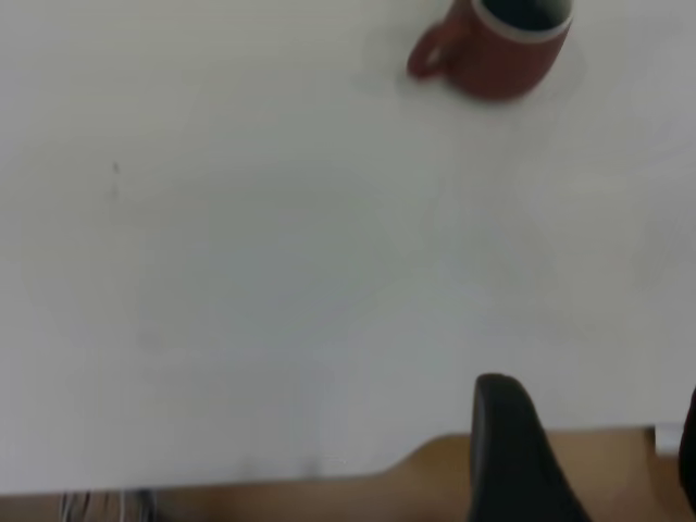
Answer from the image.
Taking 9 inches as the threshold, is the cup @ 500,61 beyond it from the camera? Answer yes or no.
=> yes
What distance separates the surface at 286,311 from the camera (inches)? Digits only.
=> 18.7
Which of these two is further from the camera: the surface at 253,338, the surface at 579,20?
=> surface at 579,20
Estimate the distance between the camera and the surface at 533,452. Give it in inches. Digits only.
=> 3.8
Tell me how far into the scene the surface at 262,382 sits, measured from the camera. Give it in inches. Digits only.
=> 18.1
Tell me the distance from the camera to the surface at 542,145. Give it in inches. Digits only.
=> 21.1
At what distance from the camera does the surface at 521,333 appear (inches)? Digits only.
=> 19.2
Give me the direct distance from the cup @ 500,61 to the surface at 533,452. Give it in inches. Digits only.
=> 16.9
